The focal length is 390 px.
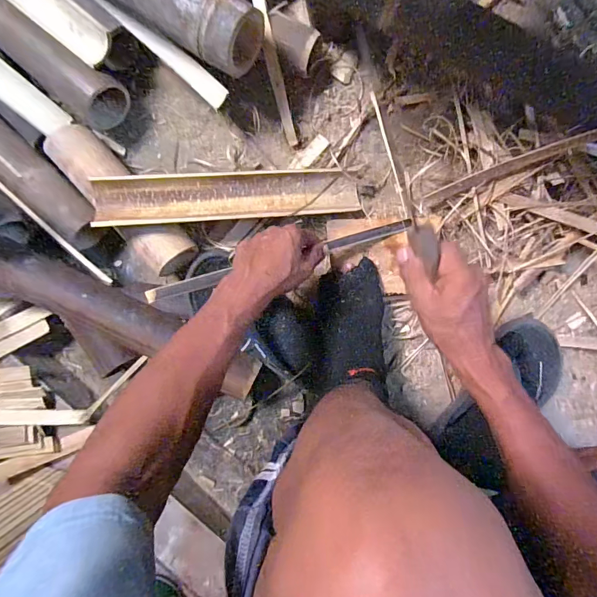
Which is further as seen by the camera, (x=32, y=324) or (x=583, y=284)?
(x=32, y=324)

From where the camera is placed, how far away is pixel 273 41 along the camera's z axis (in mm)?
534

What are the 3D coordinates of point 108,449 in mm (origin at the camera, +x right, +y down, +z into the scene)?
(-142, 116, 317)

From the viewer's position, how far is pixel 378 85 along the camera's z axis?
0.573 m

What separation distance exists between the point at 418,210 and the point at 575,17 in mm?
351

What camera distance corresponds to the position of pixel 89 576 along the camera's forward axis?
0.232 metres

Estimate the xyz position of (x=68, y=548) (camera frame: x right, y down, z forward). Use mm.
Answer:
(-133, 147, 247)

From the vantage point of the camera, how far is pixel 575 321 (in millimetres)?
568

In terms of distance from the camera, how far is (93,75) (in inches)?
22.62

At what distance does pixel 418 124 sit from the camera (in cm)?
57.4

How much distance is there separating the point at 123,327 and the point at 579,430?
716 mm

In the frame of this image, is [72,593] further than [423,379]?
No

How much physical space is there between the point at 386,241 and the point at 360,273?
0.063 meters

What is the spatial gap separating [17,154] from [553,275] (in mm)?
815

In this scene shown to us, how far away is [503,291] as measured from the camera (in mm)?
569

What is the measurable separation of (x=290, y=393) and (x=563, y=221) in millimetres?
482

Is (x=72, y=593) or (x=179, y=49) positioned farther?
(x=179, y=49)

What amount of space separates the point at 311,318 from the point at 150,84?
1.409 ft

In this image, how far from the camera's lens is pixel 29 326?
64.4 centimetres

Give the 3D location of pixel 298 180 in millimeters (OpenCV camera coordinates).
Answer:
(5, -179, 588)

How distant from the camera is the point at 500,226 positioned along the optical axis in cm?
54.4

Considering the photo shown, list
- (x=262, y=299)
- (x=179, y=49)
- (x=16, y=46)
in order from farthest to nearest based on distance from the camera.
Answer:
(x=16, y=46), (x=179, y=49), (x=262, y=299)

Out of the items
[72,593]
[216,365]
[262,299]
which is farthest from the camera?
[262,299]
